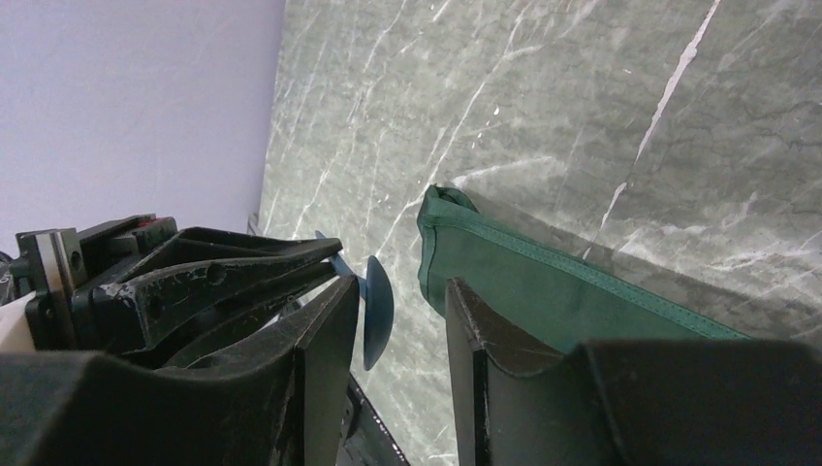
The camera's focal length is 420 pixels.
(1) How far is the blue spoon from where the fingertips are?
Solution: Approximately 1.2 cm
